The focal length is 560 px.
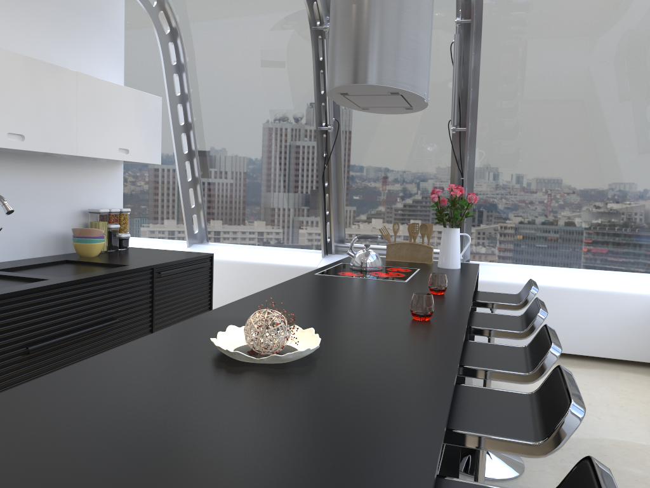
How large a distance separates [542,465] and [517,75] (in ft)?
10.8

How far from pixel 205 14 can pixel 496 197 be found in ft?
10.6

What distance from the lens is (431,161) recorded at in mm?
5319

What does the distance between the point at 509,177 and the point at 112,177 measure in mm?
3440

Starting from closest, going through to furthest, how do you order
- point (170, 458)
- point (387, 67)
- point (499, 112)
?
point (170, 458) < point (387, 67) < point (499, 112)

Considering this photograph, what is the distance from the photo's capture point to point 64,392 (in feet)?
4.39

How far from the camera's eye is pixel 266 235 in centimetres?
612

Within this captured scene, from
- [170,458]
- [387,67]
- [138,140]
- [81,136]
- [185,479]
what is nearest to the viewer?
[185,479]

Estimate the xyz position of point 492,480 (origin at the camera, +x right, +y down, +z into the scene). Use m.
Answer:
(0.81, 1.14, 2.72)

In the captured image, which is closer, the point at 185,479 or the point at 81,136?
the point at 185,479

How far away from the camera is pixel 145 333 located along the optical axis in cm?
354

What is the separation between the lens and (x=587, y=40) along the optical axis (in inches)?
181

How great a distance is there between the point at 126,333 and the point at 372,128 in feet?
10.1

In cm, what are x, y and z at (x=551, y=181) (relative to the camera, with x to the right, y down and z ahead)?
(204, -56, 507)

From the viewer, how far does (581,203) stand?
507 centimetres

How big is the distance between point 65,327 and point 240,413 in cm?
197

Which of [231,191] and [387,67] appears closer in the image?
[387,67]

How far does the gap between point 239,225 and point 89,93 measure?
2.77m

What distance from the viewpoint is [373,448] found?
3.63ft

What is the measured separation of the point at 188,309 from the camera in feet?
13.2

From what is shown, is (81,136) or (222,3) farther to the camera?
(222,3)

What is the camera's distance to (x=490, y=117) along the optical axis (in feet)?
16.5

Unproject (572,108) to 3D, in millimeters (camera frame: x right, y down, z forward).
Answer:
(2114, -1159, 4813)
